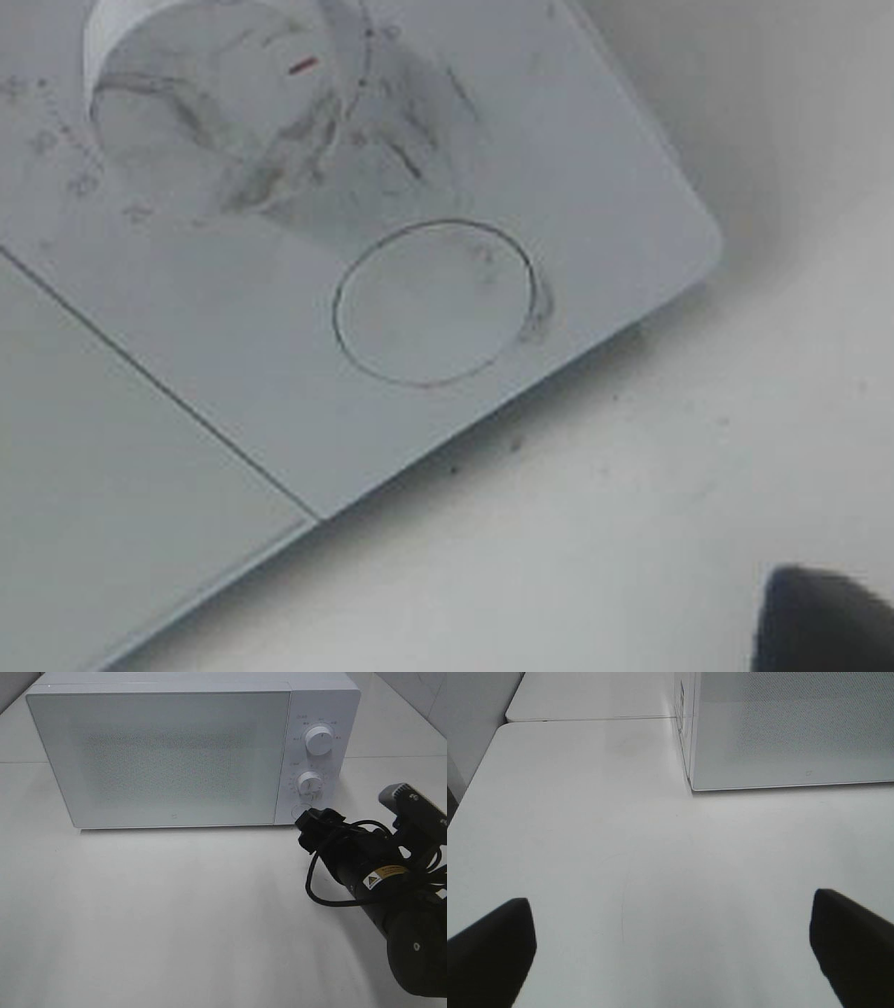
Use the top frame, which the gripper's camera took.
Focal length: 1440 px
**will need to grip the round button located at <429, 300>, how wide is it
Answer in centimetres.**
3.6 cm

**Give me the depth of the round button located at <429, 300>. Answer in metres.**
0.250 m

